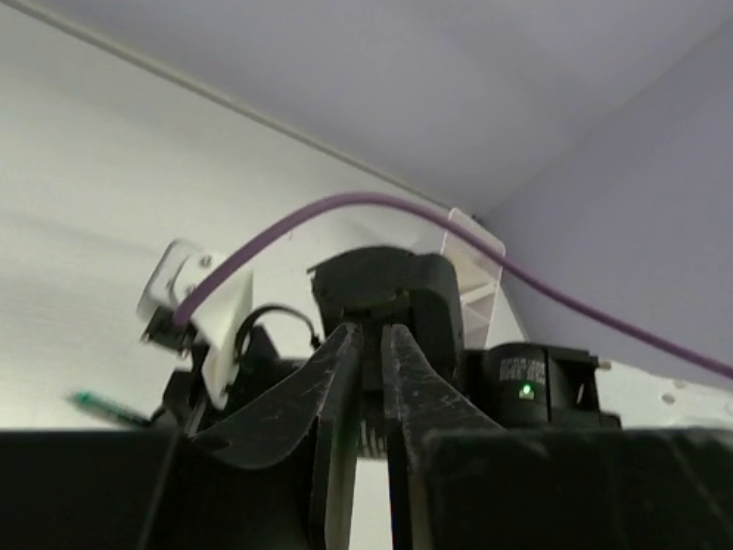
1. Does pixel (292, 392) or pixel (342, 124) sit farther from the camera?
pixel (342, 124)
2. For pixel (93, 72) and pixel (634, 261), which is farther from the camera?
pixel (634, 261)
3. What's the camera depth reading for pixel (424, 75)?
roughly 31.9 inches
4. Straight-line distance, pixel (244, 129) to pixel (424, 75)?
roughly 10.8 inches
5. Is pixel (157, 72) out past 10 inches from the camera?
yes
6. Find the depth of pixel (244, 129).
roughly 27.6 inches
